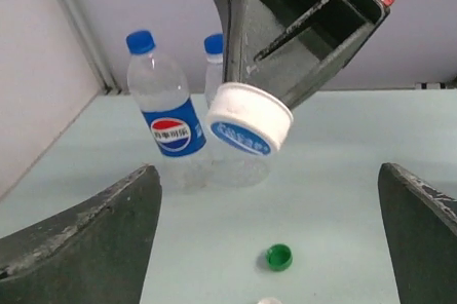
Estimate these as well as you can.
Compared with the blue cap near (140, 39), does the white cap near (249, 118) need the focus ring turned more toward minimum focus?
(A) yes
(B) no
(A) yes
If the photo were rotated 360 degrees, which side would the blue cap near (140, 39) end up on, left or right?
(A) left
(B) right
(A) left
If the robot clears objects from right to left in the image, which does it pick first, the blue cap near (140, 39) or the green cap near (279, 255)?
(A) the green cap
(B) the blue cap
(A) the green cap
Suppose a sound pulse were emitted from the camera. Which would it hit later, the blue cap near (140, 39) or the white cap near (249, 118)?
(A) the white cap
(B) the blue cap
(B) the blue cap
Sorting by position in the frame with the highest in the image listed first, which of the green cap near (279, 255) or the Pepsi-labelled bottle near (155, 75) comes first?
(A) the Pepsi-labelled bottle
(B) the green cap
(A) the Pepsi-labelled bottle
To tow the white cap near (249, 118) farther from the Pepsi-labelled bottle near (155, 75), which way should the robot drag it, left or right?
(A) right
(B) left
(A) right
